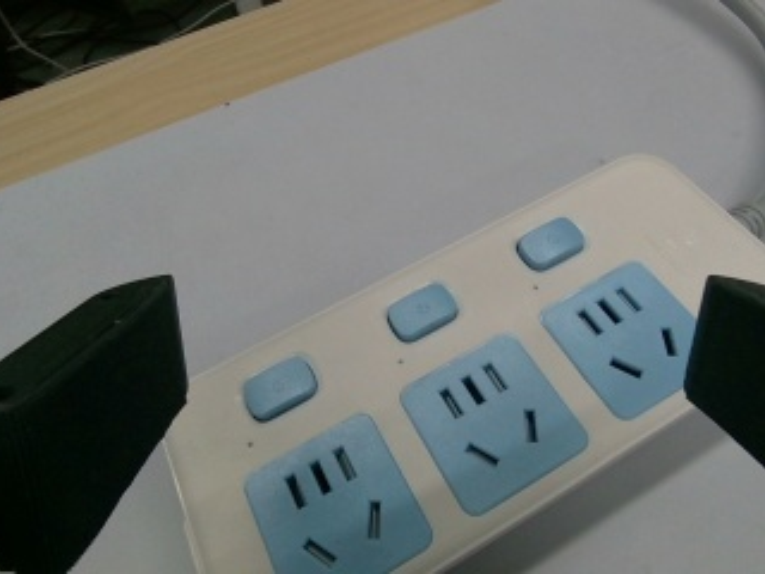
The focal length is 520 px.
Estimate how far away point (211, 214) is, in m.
0.20
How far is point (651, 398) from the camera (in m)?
0.12
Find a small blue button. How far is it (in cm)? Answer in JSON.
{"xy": [553, 242], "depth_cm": 14.6}
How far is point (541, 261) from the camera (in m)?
0.14
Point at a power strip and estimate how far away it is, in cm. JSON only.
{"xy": [390, 431], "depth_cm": 12.6}
